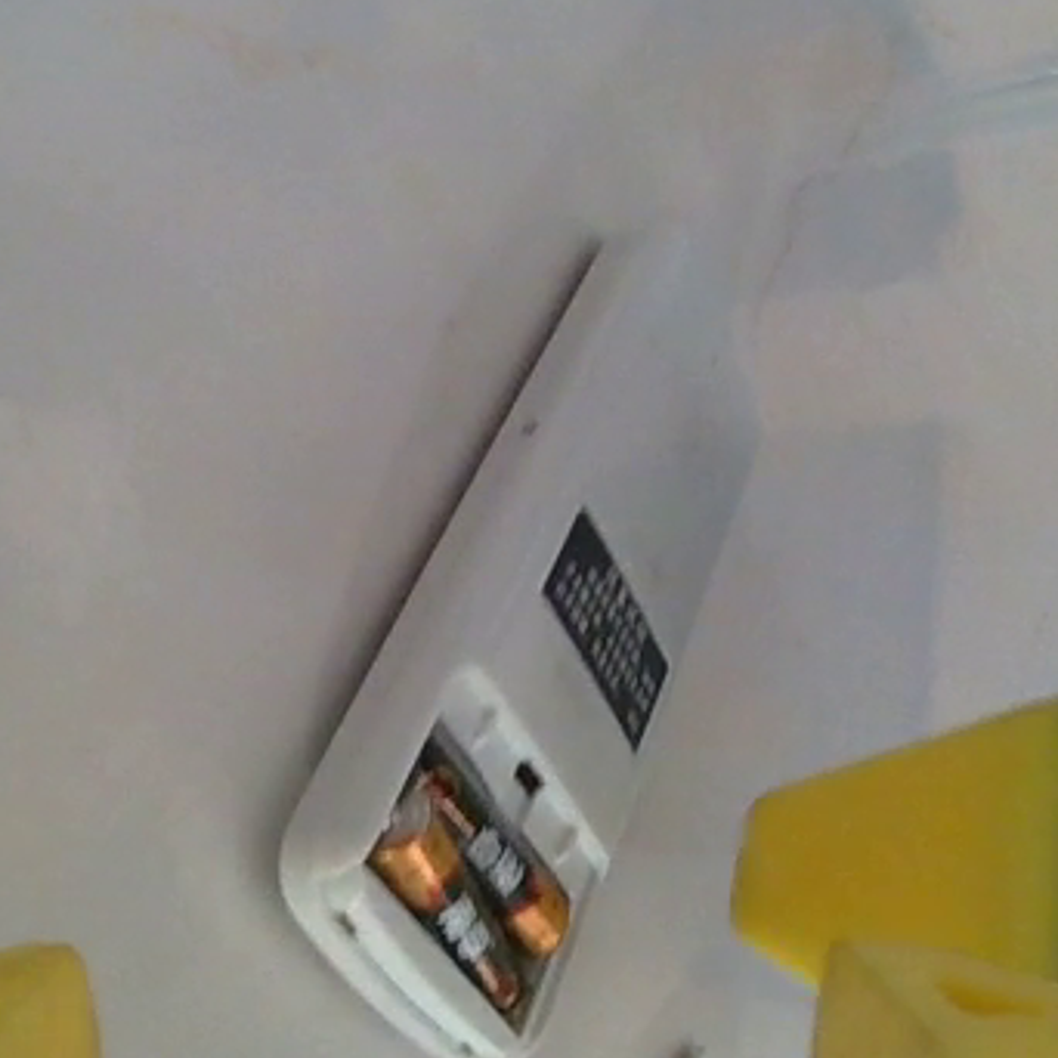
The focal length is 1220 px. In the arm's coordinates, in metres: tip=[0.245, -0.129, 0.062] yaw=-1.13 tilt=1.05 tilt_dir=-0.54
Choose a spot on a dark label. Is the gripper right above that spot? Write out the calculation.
Dark label: pixel (589, 589)
Where the gripper would land: (49, 916)
Error right in the image ≈ 0.077 m
Error up in the image ≈ 0.034 m
Image right, in the arm's axes = (cos(yaw), sin(yaw)) = (cos(-1.13), sin(-1.13)) = (0.427, -0.904)
Image up, in the arm's axes = (-sin(yaw), cos(yaw)) = (0.904, 0.427)
Move = error right * image right + error up * image up = 0.077 * (0.427, -0.904) + 0.034 * (0.904, 0.427) = (0.064, -0.055) m
New position = tip + move = (0.245, -0.129) + (0.064, -0.055) = (0.309, -0.184) m
Length of the move = sqrt(0.064^2 + (-0.055)^2) = 0.084 m
Lined up (within 0.02 m)? 0.084 >= 0.02, so no
